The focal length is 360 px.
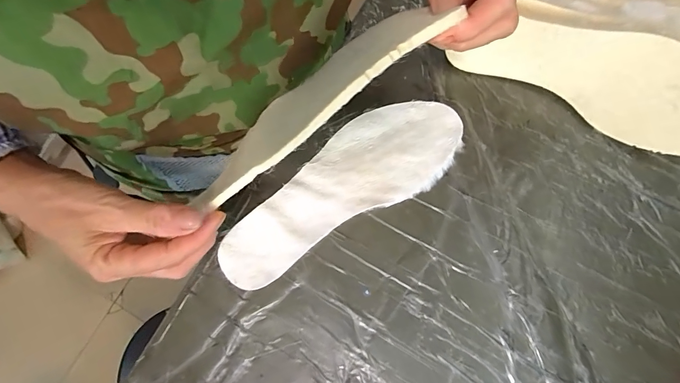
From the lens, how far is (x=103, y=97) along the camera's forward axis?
0.19 meters

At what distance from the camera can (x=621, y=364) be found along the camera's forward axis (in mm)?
327

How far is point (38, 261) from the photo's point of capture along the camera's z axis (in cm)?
158.7

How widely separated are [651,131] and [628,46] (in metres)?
0.09

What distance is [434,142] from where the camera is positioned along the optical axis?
0.38 meters

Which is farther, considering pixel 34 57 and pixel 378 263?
pixel 378 263

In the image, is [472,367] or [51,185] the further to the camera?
[472,367]

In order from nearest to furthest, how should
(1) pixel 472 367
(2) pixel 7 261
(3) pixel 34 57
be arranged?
(3) pixel 34 57 → (1) pixel 472 367 → (2) pixel 7 261

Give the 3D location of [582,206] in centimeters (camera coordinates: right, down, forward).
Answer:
(24.9, 1.5, 36.6)

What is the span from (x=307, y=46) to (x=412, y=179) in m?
0.18

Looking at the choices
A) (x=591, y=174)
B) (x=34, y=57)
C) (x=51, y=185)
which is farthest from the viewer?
(x=591, y=174)

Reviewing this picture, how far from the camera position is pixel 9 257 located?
109.3 cm

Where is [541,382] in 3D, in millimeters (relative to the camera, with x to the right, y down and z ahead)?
(182, 173, 323)

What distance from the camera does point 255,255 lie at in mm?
351

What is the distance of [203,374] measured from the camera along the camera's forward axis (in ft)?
1.10

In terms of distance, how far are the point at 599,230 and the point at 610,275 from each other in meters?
0.04

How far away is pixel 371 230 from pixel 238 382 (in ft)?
0.63

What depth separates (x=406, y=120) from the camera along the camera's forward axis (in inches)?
15.12

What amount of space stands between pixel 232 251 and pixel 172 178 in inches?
3.98

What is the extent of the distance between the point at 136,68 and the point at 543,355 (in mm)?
390

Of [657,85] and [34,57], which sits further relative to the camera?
[657,85]

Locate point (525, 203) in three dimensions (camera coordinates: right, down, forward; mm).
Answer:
(193, 12, 370)

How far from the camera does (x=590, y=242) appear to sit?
1.168 feet
